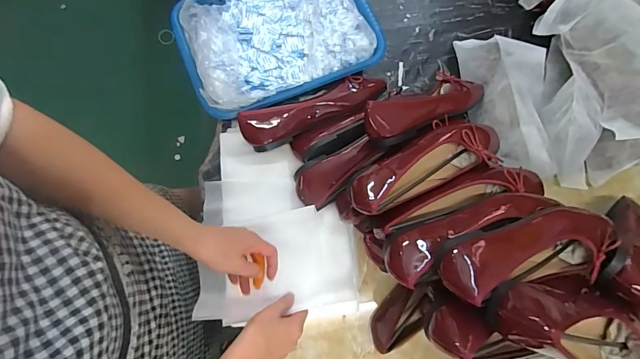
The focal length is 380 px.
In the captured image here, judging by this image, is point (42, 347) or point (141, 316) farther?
point (141, 316)

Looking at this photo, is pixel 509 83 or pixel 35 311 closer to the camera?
pixel 35 311

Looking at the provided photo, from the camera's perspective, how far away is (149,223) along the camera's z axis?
430 mm

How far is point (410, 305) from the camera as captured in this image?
0.57 metres

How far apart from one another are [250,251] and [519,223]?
337 millimetres

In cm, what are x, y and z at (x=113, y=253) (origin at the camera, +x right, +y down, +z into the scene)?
(-23.3, 8.4, 43.5)

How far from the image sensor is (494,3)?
75.1 centimetres

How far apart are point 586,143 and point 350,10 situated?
0.44 meters

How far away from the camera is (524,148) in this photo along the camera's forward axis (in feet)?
1.83

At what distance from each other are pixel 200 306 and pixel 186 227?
0.533 feet

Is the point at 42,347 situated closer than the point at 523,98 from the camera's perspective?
Yes

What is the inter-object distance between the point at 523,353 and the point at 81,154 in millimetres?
609

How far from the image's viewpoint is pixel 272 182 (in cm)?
63.6

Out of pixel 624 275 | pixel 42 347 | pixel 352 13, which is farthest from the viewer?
pixel 352 13

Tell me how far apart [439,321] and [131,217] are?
1.149 feet

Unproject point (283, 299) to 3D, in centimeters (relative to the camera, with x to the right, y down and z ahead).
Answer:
(-5.1, 16.9, 54.1)

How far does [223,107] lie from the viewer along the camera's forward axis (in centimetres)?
60.9

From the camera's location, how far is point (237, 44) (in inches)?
24.78

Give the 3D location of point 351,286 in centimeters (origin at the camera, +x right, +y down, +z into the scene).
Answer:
(4.6, 15.4, 55.2)

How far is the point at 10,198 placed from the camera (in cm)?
28.2

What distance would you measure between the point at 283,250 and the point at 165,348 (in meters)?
0.20

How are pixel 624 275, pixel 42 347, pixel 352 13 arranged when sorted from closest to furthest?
pixel 42 347, pixel 624 275, pixel 352 13

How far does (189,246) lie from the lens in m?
0.46
